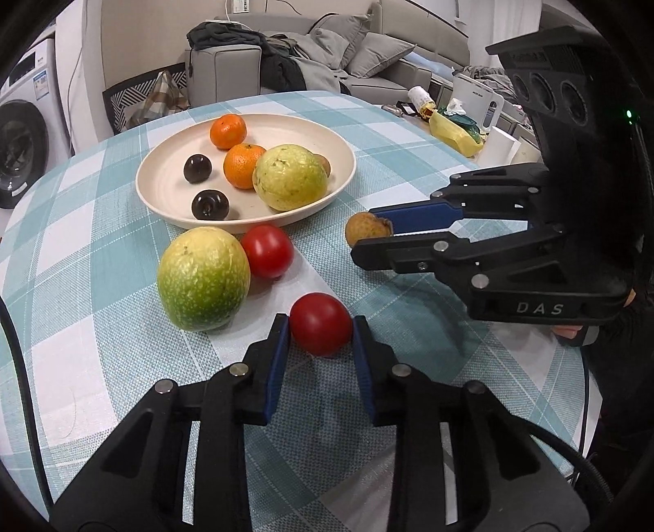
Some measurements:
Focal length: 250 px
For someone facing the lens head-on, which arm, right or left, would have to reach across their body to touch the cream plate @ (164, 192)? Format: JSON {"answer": "left"}
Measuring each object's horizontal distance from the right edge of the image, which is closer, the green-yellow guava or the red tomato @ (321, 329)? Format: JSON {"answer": "the red tomato"}
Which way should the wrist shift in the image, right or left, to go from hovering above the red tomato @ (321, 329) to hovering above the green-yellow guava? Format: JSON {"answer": "left"}
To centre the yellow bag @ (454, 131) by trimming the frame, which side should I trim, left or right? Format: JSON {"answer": "left"}
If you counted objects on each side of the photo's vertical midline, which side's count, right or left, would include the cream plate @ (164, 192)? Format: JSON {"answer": "left"}
